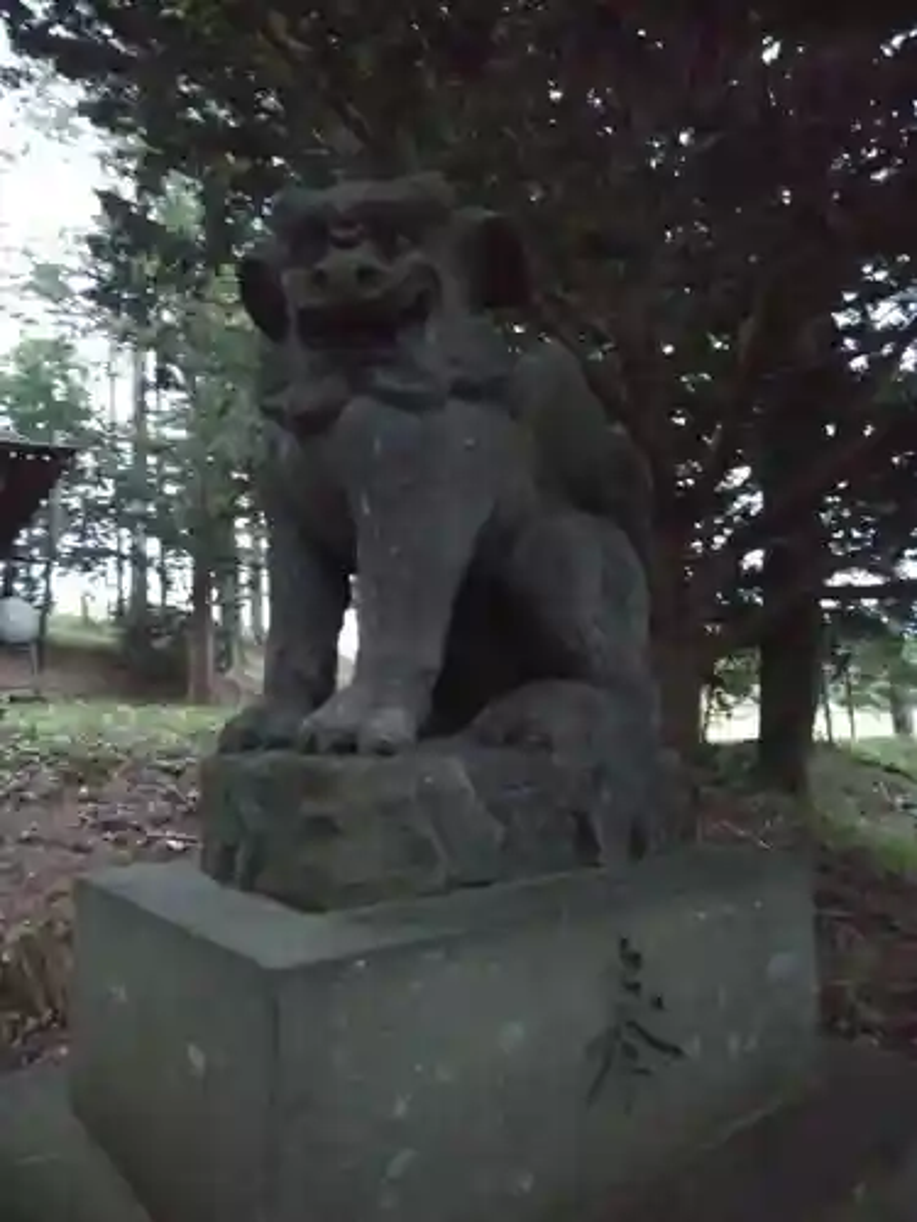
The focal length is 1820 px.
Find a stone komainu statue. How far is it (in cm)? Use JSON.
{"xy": [436, 497], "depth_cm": 222.2}
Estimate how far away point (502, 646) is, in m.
2.45
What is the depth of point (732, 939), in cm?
237.8
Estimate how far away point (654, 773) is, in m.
2.45
